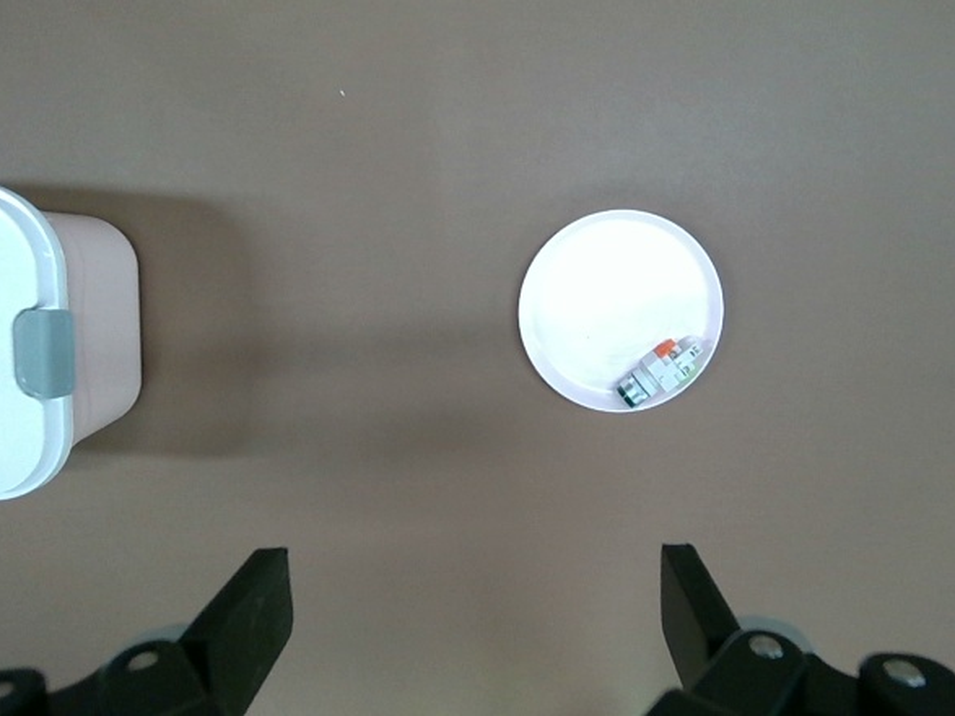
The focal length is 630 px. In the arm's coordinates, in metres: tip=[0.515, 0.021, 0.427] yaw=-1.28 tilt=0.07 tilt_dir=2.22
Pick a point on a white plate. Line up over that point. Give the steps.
White plate: at (623, 283)
Going straight down, the gripper lands at: (530, 329)
Offset right in the image ≈ 0.087 m
Offset up in the image ≈ 0.040 m
Image right, in the arm's axes = (cos(yaw), sin(yaw)) = (cos(-1.28), sin(-1.28)) = (0.287, -0.958)
Image up, in the arm's axes = (-sin(yaw), cos(yaw)) = (0.958, 0.287)
Move = offset right × image right + offset up × image up = 0.087 × (0.287, -0.958) + 0.040 × (0.958, 0.287) = (0.063, -0.072) m
Goal = tip + move = (0.515, 0.021) + (0.063, -0.072) = (0.578, -0.051) m
Length of the move = √(0.063² + (-0.072)²) = 0.096 m
Lined up before moving (within 0.02 m)? 0.096 ≥ 0.02, so no
